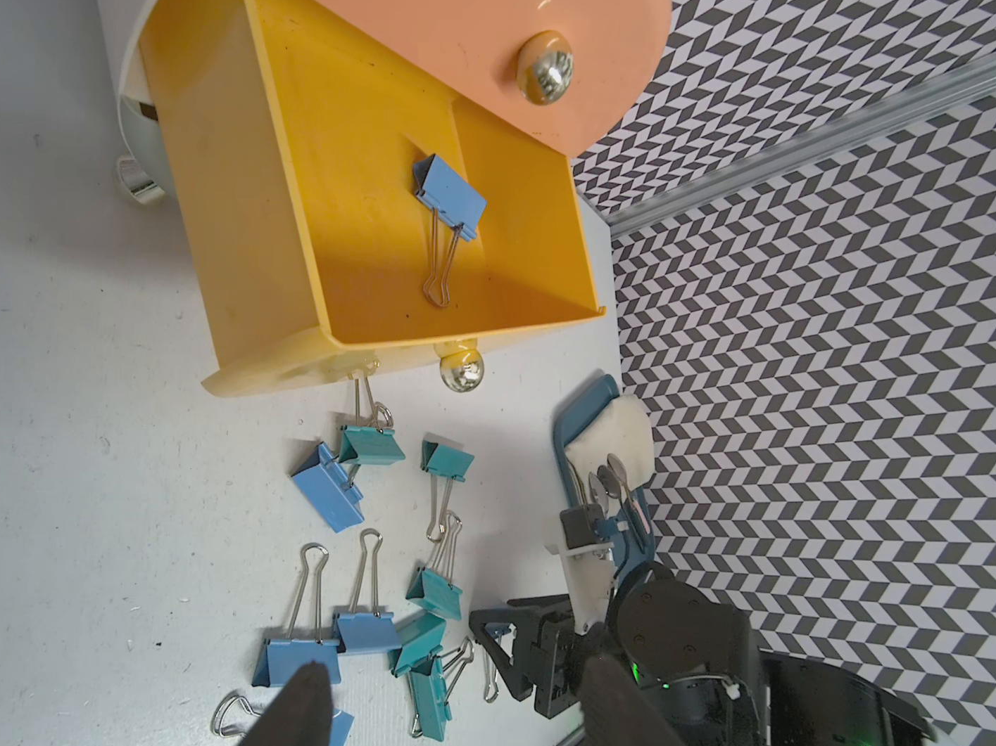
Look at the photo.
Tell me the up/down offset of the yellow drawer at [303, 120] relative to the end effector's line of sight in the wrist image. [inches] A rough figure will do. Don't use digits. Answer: Four inches up.
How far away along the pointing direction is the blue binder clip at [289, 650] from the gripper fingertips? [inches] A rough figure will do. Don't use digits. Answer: Five inches.
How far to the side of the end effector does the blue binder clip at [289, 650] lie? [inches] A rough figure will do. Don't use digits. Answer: Three inches left.
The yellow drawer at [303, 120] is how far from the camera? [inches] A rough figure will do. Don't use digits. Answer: Nine inches.
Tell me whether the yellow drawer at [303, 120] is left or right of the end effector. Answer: Left.
